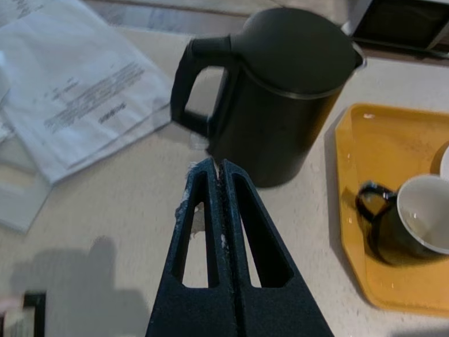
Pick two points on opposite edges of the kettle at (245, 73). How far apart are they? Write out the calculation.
Actual span ≈ 16.5 cm
Edge pixels: (191, 40), (323, 122)
Span in pixels = √((323 − 191)² + (122 − 40)²) = 155 px
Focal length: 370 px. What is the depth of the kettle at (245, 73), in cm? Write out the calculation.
Depth = focal length × actual span ÷ span in pixels = 370 × 16.5 ÷ 155 = 39.4 cm
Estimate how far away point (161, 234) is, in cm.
47.7
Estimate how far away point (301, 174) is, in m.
0.53
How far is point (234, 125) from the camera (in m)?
0.43
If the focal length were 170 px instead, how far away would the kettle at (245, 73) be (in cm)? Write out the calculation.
Depth = focal length × actual span ÷ span in pixels = 170 × 16.5 ÷ 155 = 18.1 cm
